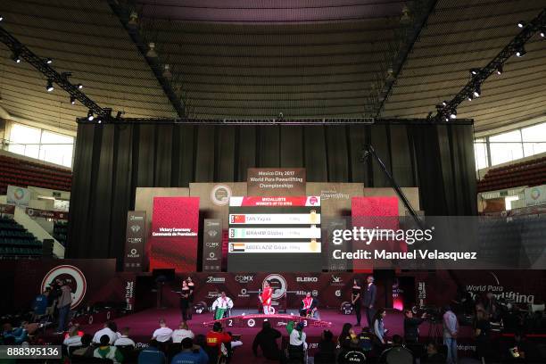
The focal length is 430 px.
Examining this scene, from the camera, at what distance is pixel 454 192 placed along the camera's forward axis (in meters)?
18.5

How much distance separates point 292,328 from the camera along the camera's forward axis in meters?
9.07

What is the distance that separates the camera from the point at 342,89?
62.2 feet

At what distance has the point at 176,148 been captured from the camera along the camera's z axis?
19.1 meters

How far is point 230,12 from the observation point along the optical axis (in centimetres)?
1390

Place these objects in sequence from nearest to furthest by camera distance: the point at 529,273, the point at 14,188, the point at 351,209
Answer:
the point at 529,273, the point at 351,209, the point at 14,188

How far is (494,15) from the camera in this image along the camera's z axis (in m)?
13.9

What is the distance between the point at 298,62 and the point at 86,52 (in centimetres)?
819

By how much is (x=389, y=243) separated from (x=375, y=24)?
25.6 feet

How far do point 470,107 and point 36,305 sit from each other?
795 inches

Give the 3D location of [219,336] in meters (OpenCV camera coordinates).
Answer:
(-0.99, 2.88, 7.95)

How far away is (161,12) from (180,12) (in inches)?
24.1

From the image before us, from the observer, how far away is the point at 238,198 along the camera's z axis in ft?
49.9

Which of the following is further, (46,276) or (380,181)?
(380,181)

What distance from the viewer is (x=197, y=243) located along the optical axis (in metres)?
16.2

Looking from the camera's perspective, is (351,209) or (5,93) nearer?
(351,209)

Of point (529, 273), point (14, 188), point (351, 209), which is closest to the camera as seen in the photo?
point (529, 273)

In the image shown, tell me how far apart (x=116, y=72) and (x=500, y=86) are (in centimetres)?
1654

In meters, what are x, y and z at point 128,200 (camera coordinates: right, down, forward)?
(-6.32, 0.80, 18.59)

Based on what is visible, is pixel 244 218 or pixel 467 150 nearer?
pixel 244 218

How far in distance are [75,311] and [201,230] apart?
19.7 ft

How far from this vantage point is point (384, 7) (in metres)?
13.7

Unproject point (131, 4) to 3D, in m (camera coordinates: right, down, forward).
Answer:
(-4.36, -5.46, 13.16)
